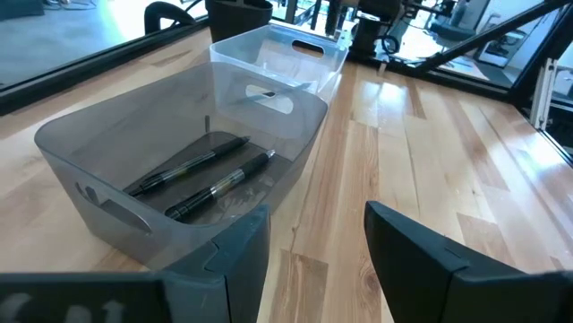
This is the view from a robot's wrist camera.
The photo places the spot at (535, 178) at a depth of 0.41 meters.
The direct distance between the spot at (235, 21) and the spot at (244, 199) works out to 0.35 meters.
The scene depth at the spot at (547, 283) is 0.04 meters.
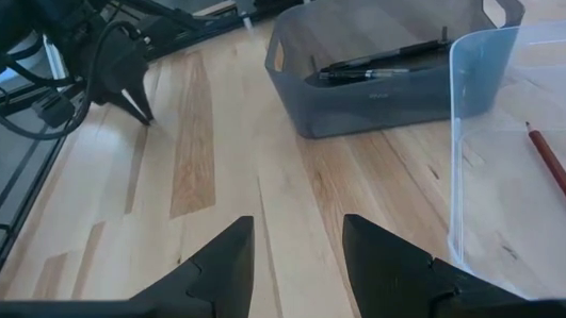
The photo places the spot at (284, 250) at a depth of 0.26 meters.
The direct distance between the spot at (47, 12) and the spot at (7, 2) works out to 0.03 meters.
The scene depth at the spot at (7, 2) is 0.30 meters.
